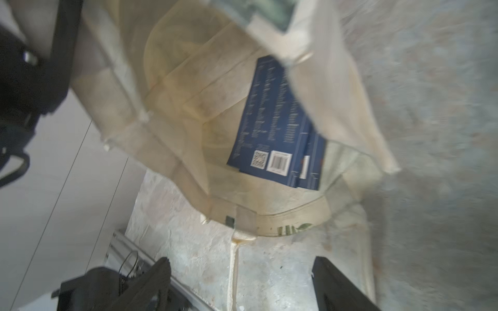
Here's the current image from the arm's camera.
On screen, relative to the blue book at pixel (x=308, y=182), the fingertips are lower.
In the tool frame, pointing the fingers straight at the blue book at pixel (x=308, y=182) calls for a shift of 8.2 cm to the right and 3.3 cm down.
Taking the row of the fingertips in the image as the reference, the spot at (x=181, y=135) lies above it.
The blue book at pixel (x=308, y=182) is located 15.4 cm from the end effector's fingertips.
